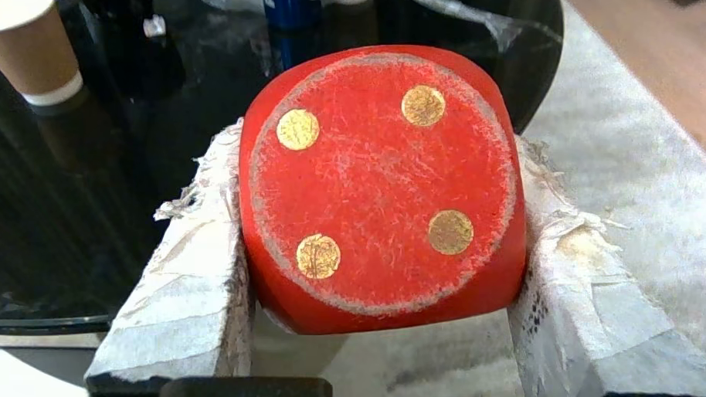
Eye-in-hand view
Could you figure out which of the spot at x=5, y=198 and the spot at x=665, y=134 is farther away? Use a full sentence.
Comparing the spot at x=665, y=134 and the spot at x=5, y=198, the more distant object is the spot at x=665, y=134.
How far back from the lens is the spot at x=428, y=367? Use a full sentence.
Along the camera's viewing axis, the spot at x=428, y=367 is 0.750 meters out.
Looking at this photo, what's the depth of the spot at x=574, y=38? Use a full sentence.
The spot at x=574, y=38 is at a depth of 1.249 meters.
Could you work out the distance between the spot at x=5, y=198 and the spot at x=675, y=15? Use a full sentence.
The 3D distance between the spot at x=5, y=198 and the spot at x=675, y=15 comes to 1.536 meters.
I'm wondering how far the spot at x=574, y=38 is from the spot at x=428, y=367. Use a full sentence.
A string stretched from the spot at x=428, y=367 to the spot at x=574, y=38 would measure 0.936 meters.
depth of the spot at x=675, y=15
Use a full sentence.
Measured from the camera, the spot at x=675, y=15 is 1.307 meters away.
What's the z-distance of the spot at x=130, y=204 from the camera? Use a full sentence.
The estimated depth of the spot at x=130, y=204 from the camera is 0.395 meters.
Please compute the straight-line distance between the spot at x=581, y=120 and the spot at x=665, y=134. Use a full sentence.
The distance of the spot at x=581, y=120 from the spot at x=665, y=134 is about 0.165 meters.
